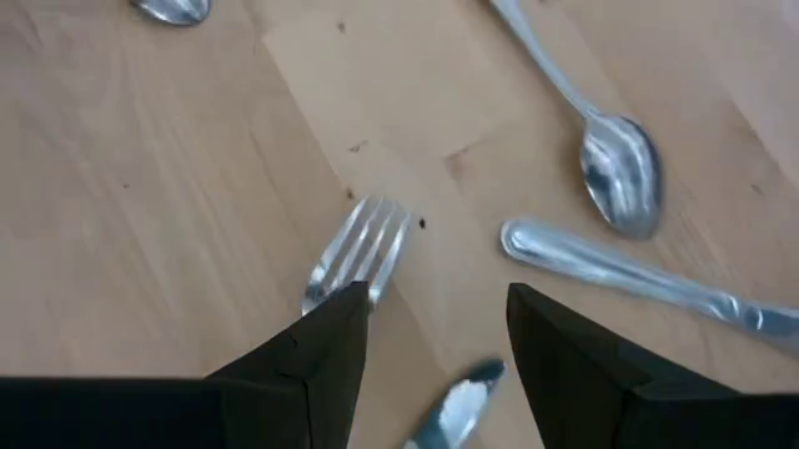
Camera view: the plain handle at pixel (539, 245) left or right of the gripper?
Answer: Aligning the TCP with the plain handle at pixel (539, 245) requires a shift to the right.
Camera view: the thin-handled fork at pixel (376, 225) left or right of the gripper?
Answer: Aligning the TCP with the thin-handled fork at pixel (376, 225) requires a shift to the left.
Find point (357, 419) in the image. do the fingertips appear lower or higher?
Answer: The fingertips are higher in the image.
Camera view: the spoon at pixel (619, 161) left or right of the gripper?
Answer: Aligning the TCP with the spoon at pixel (619, 161) requires a shift to the right.
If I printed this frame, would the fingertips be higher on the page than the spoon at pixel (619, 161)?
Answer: No.
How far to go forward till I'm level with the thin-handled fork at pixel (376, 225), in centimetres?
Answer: In the gripper's forward direction, the gap from the tips to the thin-handled fork at pixel (376, 225) measures 7.2 centimetres.
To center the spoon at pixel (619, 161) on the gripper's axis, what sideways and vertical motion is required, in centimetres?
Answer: To line the gripper up with the spoon at pixel (619, 161) in its own frame, it should move 8.5 centimetres to the right and 2.0 centimetres up.
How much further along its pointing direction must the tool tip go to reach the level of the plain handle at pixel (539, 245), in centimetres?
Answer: The gripper's remaining advance to be level with the plain handle at pixel (539, 245) is 6.6 centimetres.
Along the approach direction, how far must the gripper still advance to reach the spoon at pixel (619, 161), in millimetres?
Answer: The along-axis distance from the fingertips to the spoon at pixel (619, 161) works out to 81 millimetres.
